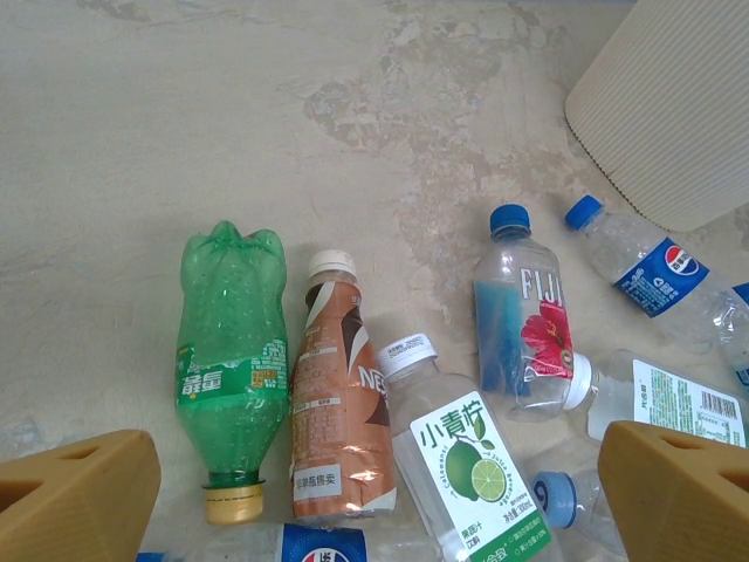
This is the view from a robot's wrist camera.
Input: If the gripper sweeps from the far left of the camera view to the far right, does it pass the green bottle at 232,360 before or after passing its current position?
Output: before
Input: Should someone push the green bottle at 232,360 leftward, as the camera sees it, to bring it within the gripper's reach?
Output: no
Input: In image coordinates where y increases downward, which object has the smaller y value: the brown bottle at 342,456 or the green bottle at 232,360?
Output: the green bottle
